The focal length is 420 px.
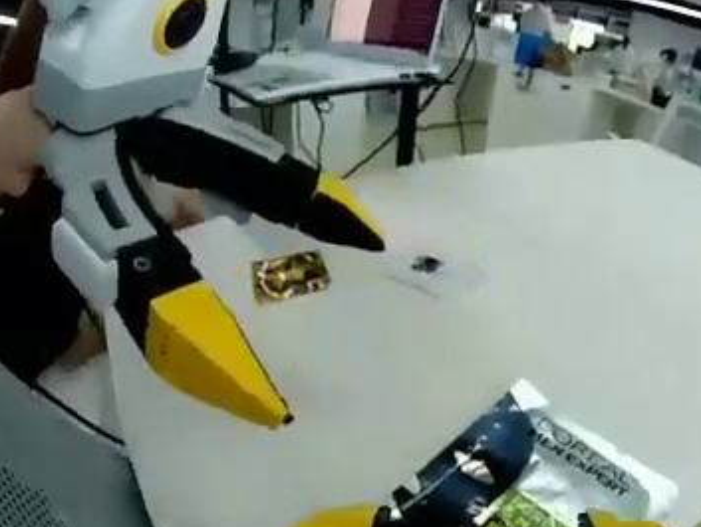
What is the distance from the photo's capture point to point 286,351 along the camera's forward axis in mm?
279

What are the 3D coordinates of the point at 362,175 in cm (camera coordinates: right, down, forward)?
(1.2, -11.5, 55.2)

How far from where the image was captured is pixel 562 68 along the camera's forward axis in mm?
2340

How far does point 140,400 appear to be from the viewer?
24.7cm

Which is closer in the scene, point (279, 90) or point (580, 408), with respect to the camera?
point (580, 408)

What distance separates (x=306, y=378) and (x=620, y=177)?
0.622 meters

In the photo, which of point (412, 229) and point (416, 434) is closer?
point (416, 434)

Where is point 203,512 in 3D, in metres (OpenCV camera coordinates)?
(-0.086, 0.119, 0.181)

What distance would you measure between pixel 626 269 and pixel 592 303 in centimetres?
8.7

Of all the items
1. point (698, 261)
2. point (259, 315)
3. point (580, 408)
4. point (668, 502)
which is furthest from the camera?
point (698, 261)

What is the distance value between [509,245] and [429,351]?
173 mm

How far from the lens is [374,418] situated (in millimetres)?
226

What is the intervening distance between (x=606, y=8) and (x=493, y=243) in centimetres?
512.3

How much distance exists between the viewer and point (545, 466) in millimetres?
182

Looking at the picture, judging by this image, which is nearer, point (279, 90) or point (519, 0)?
point (279, 90)

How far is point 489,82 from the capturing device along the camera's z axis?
3013 mm

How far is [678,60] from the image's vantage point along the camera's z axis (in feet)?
10.504

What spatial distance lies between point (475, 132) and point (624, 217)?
10.398 feet

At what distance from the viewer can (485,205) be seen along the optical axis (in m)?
0.466

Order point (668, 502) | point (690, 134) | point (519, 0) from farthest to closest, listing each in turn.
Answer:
point (519, 0), point (690, 134), point (668, 502)

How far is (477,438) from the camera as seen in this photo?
0.669ft

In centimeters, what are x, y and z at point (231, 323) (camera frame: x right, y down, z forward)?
(-3.5, 1.6, 11.9)

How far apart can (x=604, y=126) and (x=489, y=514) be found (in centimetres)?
266.7
